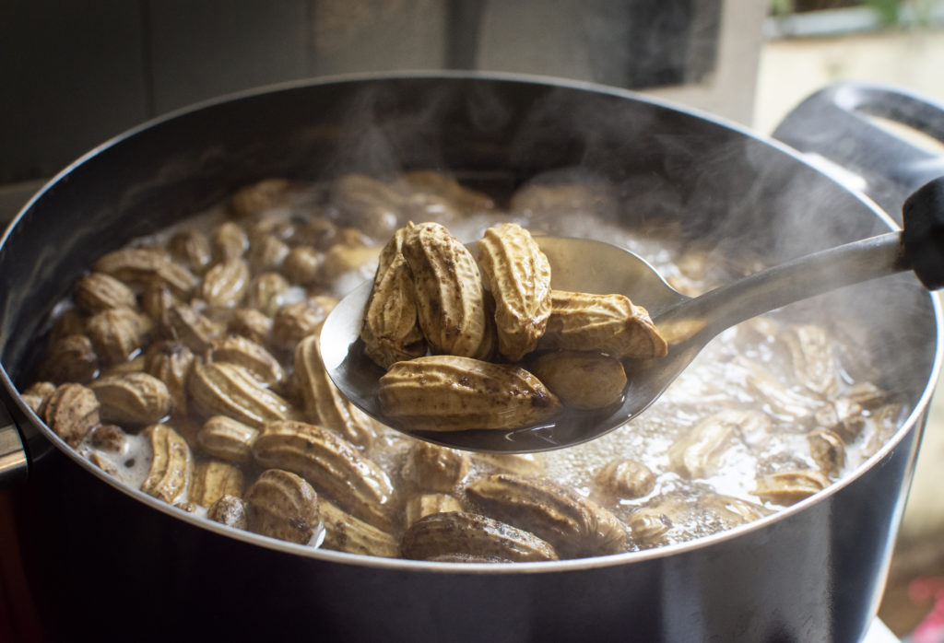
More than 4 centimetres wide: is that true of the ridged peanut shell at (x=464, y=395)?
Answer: no
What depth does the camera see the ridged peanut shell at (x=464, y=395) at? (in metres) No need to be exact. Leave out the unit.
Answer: 0.29
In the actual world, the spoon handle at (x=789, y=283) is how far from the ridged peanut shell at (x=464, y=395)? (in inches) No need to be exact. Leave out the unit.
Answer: 3
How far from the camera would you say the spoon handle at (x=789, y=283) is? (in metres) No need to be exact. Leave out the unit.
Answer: 0.30
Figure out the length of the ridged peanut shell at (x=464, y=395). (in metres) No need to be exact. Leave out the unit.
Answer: 0.04
